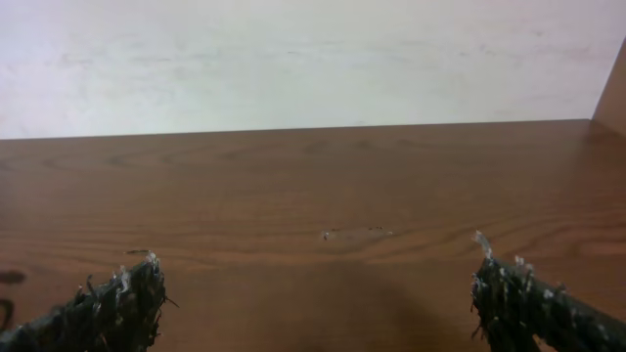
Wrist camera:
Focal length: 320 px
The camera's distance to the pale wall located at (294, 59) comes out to 55.6 cm.
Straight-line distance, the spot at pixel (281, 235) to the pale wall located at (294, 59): 33.4 cm.
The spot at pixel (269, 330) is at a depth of 26.2 cm.
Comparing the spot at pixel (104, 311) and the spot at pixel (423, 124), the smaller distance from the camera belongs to the spot at pixel (104, 311).
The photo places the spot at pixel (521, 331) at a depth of 7.1 cm.
